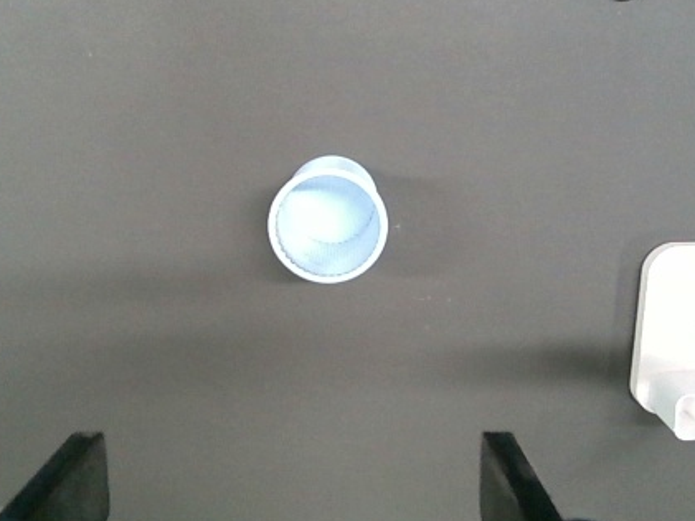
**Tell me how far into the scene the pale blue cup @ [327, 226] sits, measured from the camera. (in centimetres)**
57.2 cm.

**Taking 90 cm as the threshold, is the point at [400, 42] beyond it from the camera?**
Nope.

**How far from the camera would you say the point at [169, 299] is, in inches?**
23.6 in.

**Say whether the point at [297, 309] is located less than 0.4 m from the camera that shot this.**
Nope.

